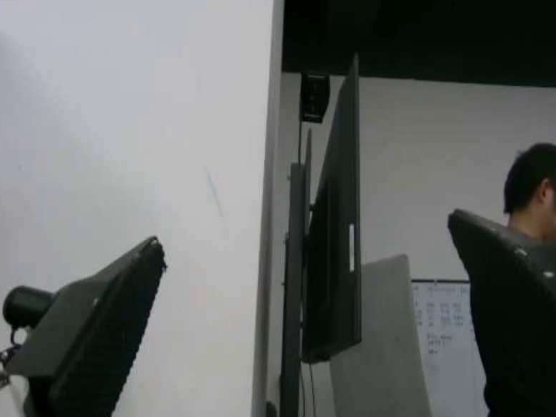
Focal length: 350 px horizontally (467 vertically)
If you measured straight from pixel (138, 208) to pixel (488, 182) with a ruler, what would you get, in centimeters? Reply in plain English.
Pixel (488, 182) lies at a distance from pixel (138, 208) of about 291.3 centimeters.
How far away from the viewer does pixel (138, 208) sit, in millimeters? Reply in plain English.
Pixel (138, 208) appears at a camera distance of 844 millimeters.
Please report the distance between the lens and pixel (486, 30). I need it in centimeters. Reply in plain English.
Pixel (486, 30) sits 285.6 centimeters from the camera.
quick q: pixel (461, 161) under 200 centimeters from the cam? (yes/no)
no
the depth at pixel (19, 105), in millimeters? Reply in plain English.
Relative to the camera, pixel (19, 105) sits at a depth of 912 millimeters.
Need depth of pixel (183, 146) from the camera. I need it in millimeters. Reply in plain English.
Pixel (183, 146) lies at roughly 881 millimeters from the camera.
